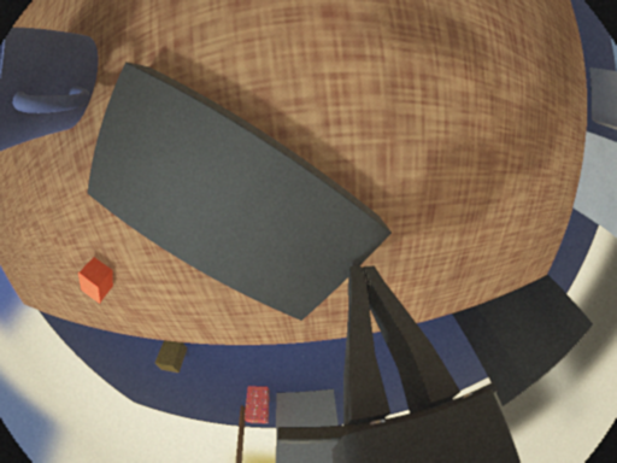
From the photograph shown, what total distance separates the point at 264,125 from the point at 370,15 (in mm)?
107

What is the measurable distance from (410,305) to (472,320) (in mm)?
1052

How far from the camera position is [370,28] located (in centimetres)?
9.8

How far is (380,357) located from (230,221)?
2.007 meters

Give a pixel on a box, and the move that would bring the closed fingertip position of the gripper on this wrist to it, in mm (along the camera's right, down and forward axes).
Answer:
(227,195), offset (-82, -51, -27)

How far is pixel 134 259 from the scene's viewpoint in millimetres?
172

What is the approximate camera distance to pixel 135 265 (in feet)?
0.574

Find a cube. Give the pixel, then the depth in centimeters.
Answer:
[95, 279], 15.4 centimeters

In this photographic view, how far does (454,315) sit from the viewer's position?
104.2 cm

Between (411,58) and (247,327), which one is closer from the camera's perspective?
(411,58)

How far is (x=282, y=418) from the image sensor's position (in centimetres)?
167.4

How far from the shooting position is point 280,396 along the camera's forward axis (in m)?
1.915

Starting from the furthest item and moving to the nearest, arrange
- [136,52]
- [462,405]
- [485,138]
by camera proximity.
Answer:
[485,138], [136,52], [462,405]

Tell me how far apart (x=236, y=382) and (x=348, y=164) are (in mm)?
2422

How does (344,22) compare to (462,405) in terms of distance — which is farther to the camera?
(344,22)

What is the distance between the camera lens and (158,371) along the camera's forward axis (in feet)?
5.969

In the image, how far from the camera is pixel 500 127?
12.7 centimetres

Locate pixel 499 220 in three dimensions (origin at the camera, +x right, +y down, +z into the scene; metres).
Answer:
(0.196, -0.012, 0.171)

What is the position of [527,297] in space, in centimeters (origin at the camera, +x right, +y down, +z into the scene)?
(122.3, 36.7, 78.4)
